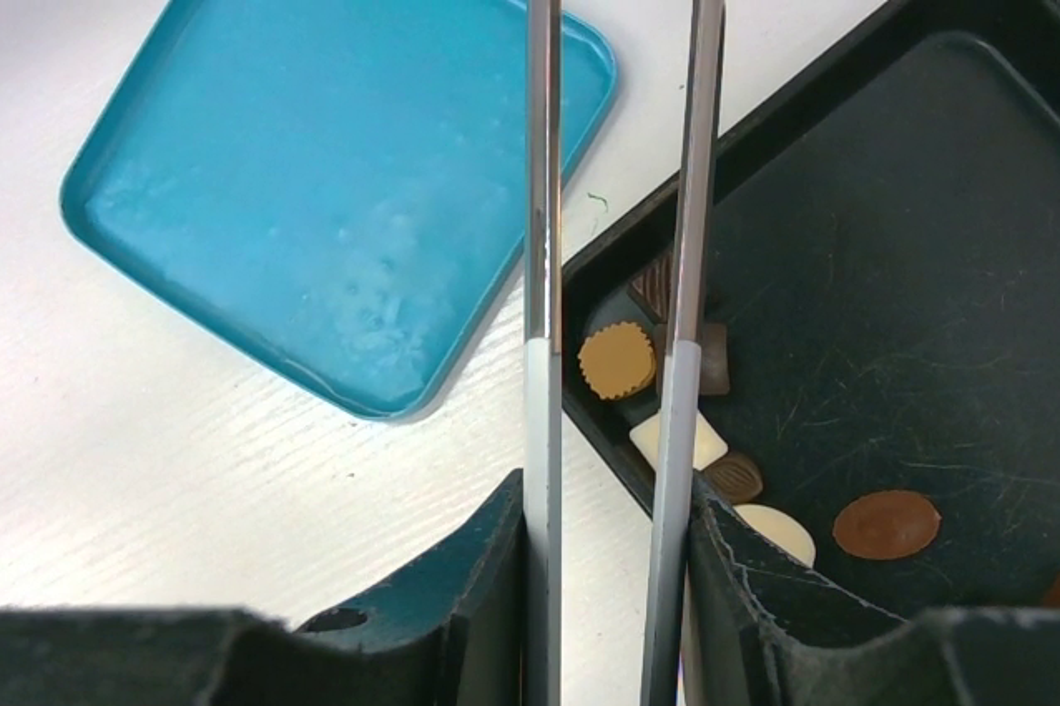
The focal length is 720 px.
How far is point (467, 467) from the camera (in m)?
0.291
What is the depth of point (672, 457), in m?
0.110
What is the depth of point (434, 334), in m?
0.294
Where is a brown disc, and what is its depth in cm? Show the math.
Position in the image: (889, 522)
Edges: (834, 524), (937, 524)
Span in the image = 937 - 834 = 103 px
True span ≈ 3.6 cm
Depth = focal length * true span / span in the image = 720 * 3.6 / 103 = 25.2 cm
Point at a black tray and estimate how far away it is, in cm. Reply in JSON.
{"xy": [1015, 299], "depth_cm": 28.1}
